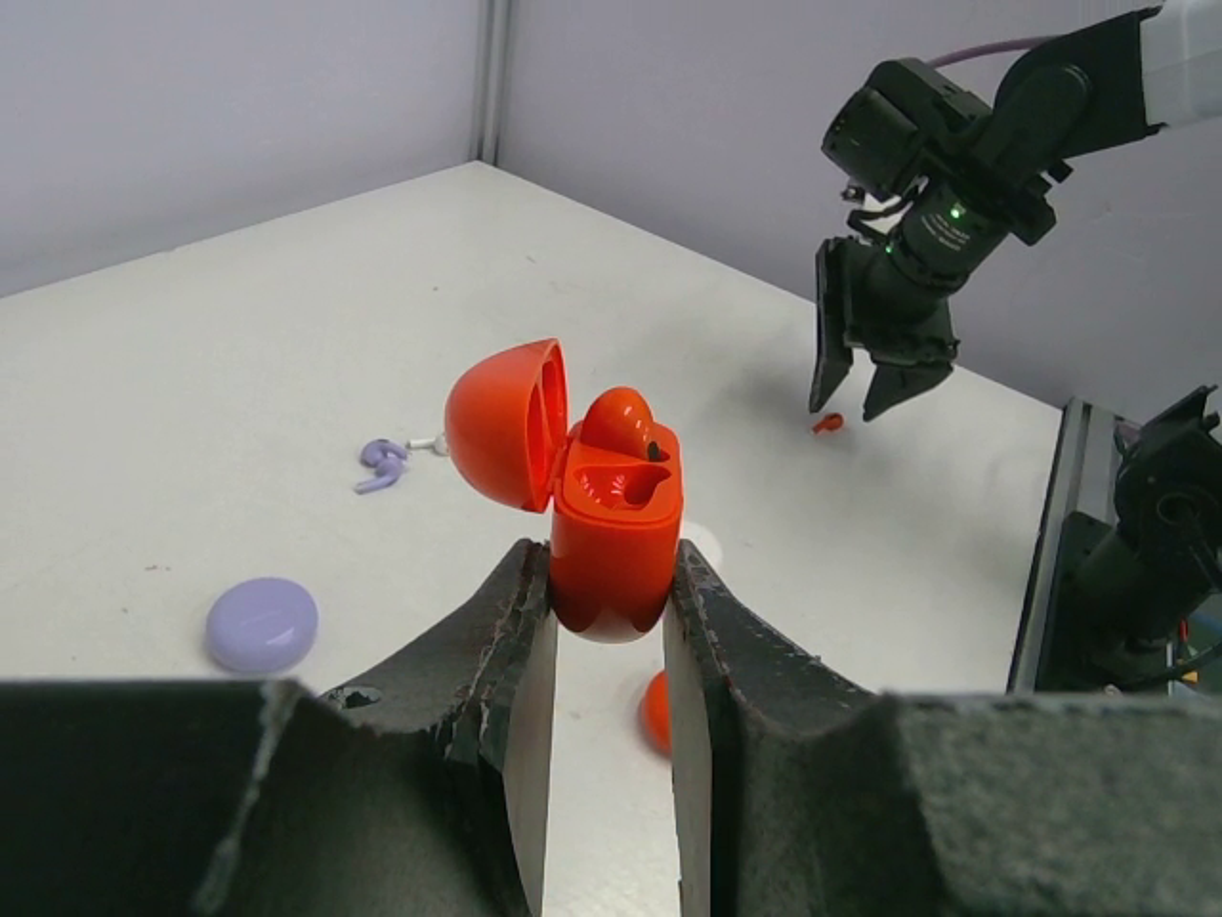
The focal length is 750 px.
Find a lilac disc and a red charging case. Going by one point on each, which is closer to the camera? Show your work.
Lilac disc: at (264, 621), depth ≈ 35.2 cm
Red charging case: at (613, 472), depth ≈ 12.6 cm
Comparison: 12.6 < 35.2
Closer to the camera: red charging case
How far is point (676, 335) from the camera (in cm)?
66.8
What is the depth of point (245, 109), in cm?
64.3
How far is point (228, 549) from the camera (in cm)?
40.0
